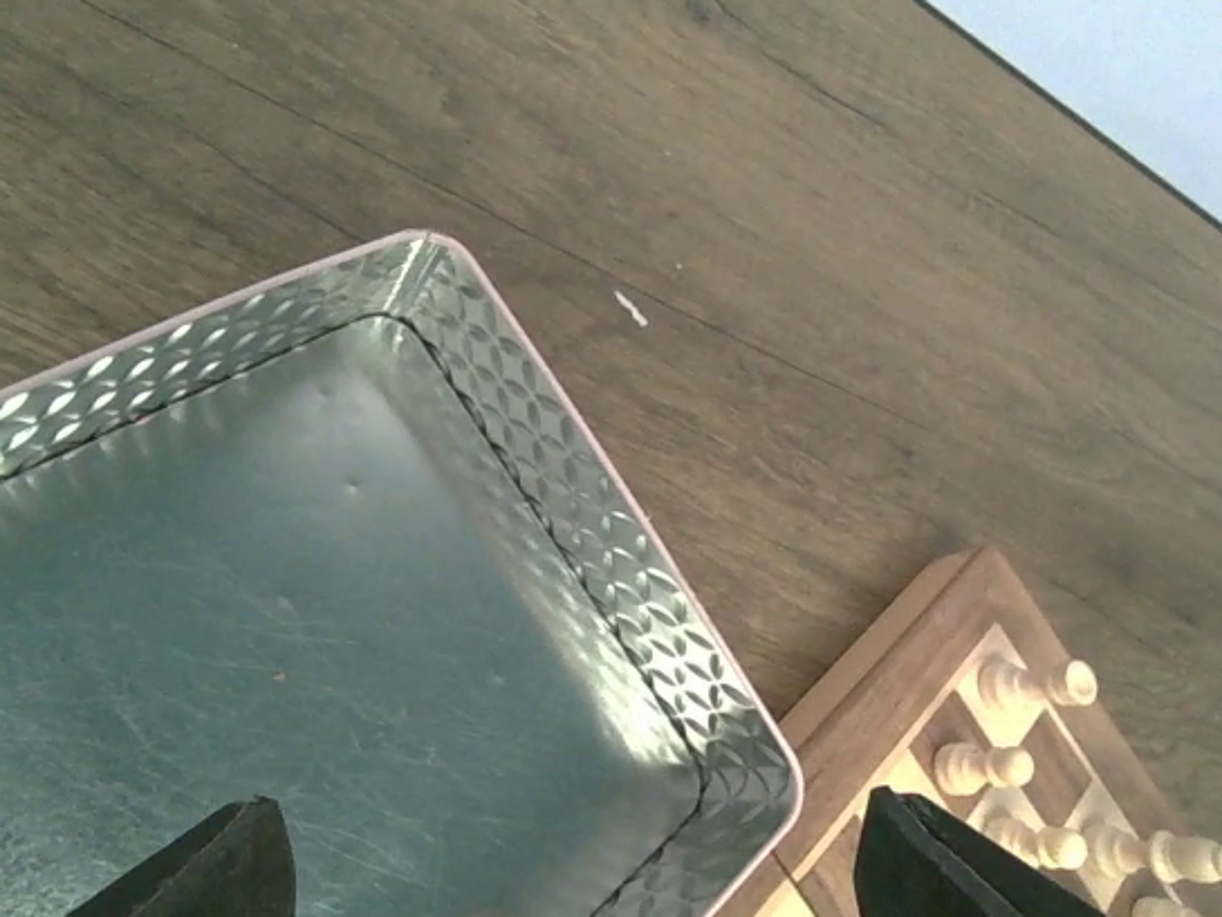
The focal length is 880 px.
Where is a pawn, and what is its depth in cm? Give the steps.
Location: (963, 767)
Edge pixels: (933, 769), (1032, 769)
Span in pixels = 1032 − 933 = 99 px
Actual span ≈ 2.8 cm
Depth = focal length × actual span / span in pixels = 880 × 2.8 / 99 = 24.9 cm
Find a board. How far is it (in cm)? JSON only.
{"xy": [900, 700], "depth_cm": 26.9}
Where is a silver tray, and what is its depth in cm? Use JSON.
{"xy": [301, 545], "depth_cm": 22.5}
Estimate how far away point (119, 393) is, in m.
0.196
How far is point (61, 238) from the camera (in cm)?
22.1
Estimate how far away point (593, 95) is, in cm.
31.1
